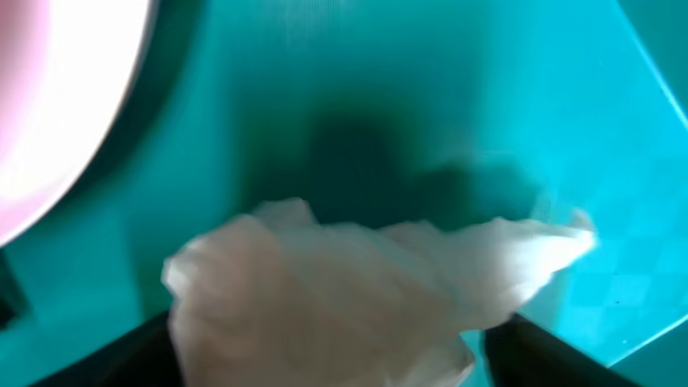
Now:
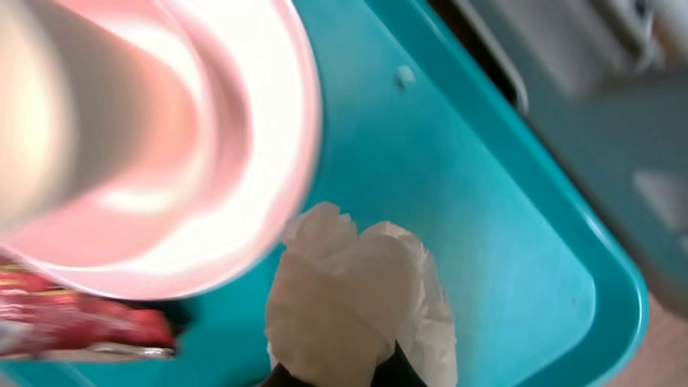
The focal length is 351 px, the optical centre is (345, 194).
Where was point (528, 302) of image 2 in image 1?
[611, 254]
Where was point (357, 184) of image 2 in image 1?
[290, 29]
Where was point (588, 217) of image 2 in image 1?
out of view
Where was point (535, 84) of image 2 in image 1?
out of view
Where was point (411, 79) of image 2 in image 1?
out of view
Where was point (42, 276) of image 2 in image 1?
out of view
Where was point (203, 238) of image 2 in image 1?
out of view
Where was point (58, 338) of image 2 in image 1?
out of view
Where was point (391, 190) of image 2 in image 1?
[363, 41]
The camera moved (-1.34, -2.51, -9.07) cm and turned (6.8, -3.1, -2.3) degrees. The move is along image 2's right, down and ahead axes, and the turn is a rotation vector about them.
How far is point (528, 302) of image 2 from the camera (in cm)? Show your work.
Match in image 1: (611, 254)
Lens distortion: small
With the camera's turn undone = (611, 254) rotated by (-6.8, 3.1, 2.3) degrees = (647, 314)
Disparity in x = 647 - 528 = 119 px
Pixels from centre = 647 - 345 = 302 px
Depth = (focal length * move right - pixels from centre * move ahead) / disparity = (351 * (-1.34) - 302 * (-9.07)) / 119 = (-470.34 - (-2739.14)) / 119 = 2268.8 / 119 = 19.1 cm
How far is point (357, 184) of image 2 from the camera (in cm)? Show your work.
Match in image 1: (290, 29)
Lens distortion: small
With the camera's turn undone = (290, 29) rotated by (-6.8, 3.1, 2.3) degrees = (317, 77)
Disparity in y = 77 - 184 = -107 px
Pixels from centre = 77 - 194 = -117 px
Depth = (focal length * move down - pixels from centre * move ahead) / disparity = (351 * (-2.51) - (-117) * (-9.07)) / (-107) = (-881.01 - 1061.19) / (-107) = -1942.2 / (-107) = 18.2 cm
